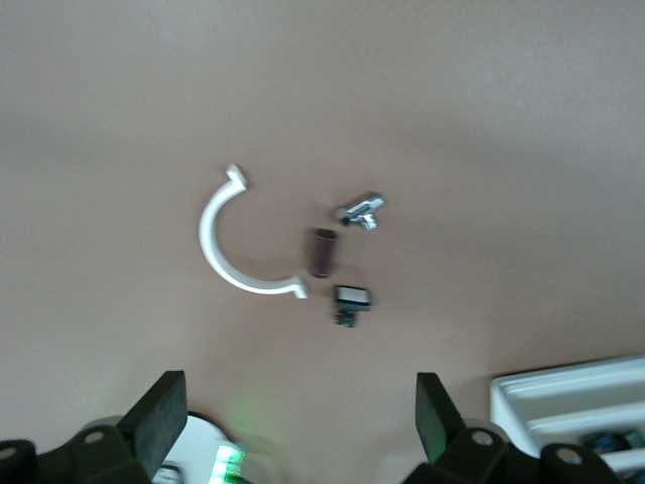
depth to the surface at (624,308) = 0.588 metres
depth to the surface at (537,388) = 0.621 metres
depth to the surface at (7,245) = 0.526 metres
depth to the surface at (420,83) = 0.447 metres
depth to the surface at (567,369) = 0.623 metres
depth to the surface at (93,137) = 0.467 metres
